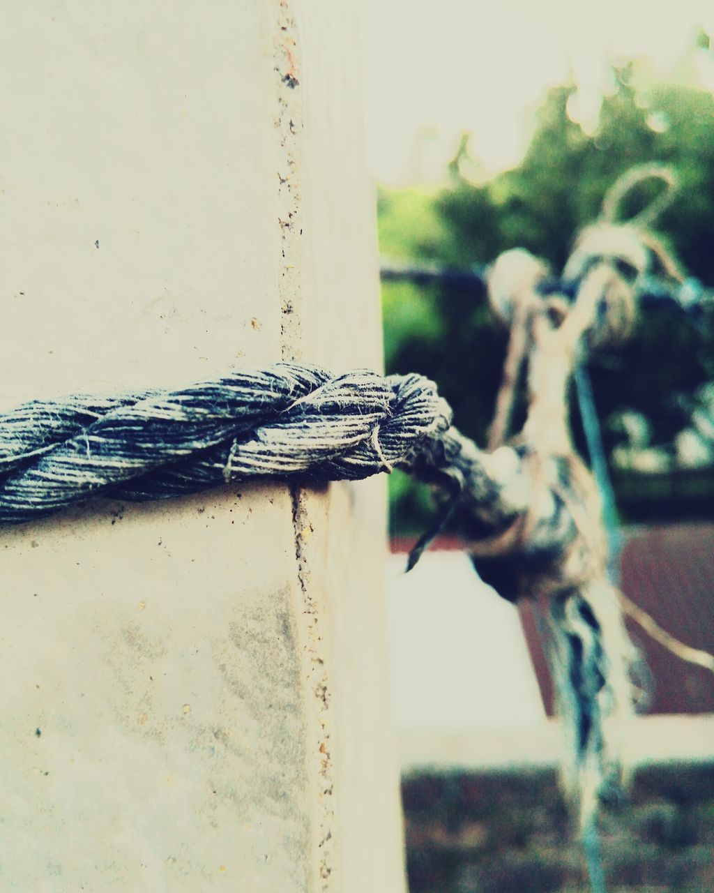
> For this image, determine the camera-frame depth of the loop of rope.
0.348 m
